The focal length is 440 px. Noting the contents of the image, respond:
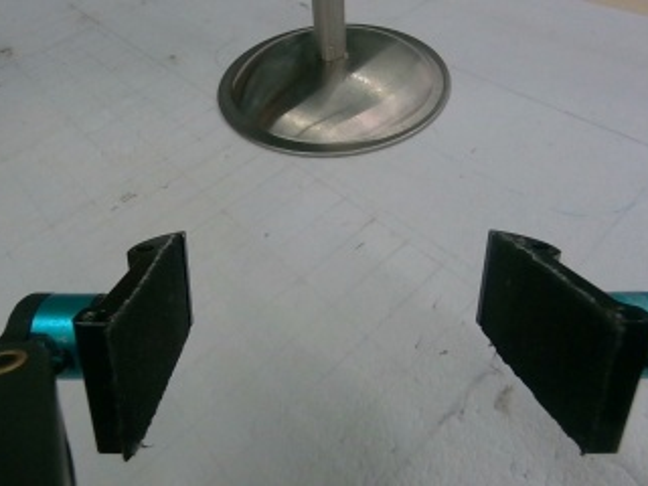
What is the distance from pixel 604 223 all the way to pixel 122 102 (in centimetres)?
28.6

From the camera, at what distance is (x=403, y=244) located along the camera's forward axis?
20.2cm

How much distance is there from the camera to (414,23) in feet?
1.061

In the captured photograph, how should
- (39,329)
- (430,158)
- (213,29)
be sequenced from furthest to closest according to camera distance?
(213,29) > (430,158) > (39,329)

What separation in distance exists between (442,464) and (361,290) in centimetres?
7.1

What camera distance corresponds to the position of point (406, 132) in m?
0.243

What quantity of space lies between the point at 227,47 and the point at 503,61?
0.190m

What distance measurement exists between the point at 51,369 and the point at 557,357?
0.085m

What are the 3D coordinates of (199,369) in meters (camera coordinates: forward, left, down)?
(0.168, 0.049, 0.049)

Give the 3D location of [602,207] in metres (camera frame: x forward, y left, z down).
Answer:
(0.211, -0.127, -0.016)

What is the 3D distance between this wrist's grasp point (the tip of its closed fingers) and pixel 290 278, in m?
0.081

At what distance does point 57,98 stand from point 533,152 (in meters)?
0.305

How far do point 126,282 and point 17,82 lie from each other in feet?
1.068

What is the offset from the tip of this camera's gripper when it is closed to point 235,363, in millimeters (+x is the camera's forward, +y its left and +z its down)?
(56, 34, 38)

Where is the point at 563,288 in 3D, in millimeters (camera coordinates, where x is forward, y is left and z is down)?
(82, -43, 8)

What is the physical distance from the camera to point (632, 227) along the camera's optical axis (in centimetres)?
20.4

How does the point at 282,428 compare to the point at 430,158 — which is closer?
the point at 282,428

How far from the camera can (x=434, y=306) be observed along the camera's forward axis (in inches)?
7.20

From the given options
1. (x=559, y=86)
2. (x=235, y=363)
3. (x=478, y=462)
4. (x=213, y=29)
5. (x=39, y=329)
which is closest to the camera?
(x=39, y=329)

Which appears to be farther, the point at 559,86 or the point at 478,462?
the point at 559,86

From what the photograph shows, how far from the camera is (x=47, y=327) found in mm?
71

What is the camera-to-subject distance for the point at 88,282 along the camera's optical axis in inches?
7.63

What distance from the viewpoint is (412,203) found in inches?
8.51

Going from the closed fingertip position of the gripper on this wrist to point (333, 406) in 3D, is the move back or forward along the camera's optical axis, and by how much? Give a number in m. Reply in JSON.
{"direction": "forward", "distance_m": 0.046}

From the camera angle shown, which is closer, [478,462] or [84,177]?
[478,462]

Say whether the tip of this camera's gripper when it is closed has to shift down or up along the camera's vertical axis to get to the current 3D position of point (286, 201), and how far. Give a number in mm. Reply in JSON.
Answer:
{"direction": "up", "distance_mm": 29}

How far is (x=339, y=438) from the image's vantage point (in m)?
0.152
